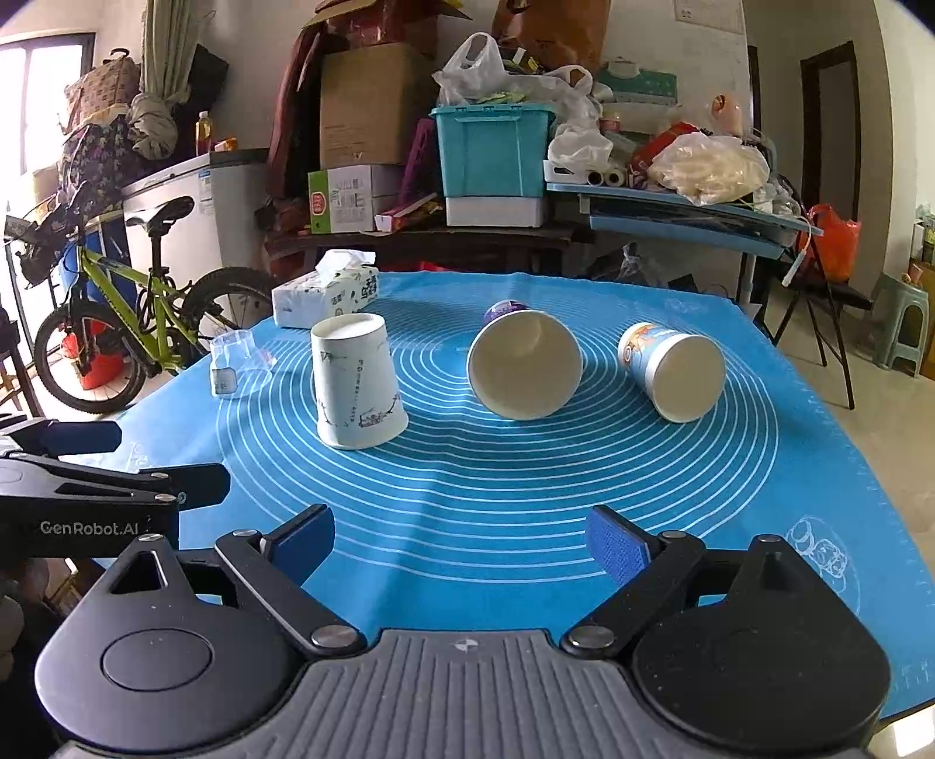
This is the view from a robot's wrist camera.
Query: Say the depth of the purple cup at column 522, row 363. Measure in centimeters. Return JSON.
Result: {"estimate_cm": 29.6}
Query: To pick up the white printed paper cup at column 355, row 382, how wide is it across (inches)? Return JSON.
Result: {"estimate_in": 2.2}
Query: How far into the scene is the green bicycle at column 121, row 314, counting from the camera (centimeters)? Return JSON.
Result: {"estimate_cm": 90.6}
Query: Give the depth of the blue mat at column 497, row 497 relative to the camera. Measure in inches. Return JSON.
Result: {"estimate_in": 9.6}
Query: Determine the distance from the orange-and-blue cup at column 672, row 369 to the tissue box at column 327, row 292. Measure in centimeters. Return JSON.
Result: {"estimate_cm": 37.4}
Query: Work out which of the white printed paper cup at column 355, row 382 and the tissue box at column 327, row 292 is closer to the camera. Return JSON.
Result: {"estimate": "white printed paper cup"}
